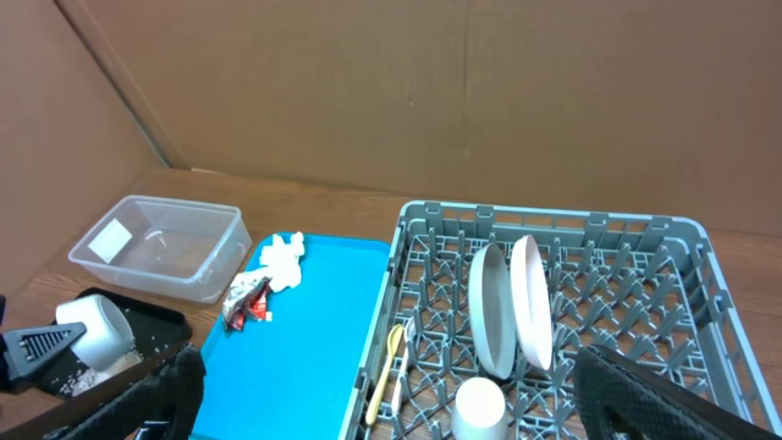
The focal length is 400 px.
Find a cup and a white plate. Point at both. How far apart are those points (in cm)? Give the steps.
Cup: at (102, 346), depth ≈ 55.6 cm
White plate: at (490, 336), depth ≈ 52.3 cm
Offset in the image plane ≈ 54.2 cm
Depth offset = 55.6 - 52.3 = 3.3 cm
Distance = √(offset in the image plane² + depth offset²) = √(54.2² + 3.3²) = 54.3 cm
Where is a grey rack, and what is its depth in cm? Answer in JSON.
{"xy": [642, 301], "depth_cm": 63.6}
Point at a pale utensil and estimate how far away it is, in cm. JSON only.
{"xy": [395, 335], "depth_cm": 63.3}
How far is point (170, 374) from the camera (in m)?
0.08
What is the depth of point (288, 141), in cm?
91.0
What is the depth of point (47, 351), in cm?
51.4
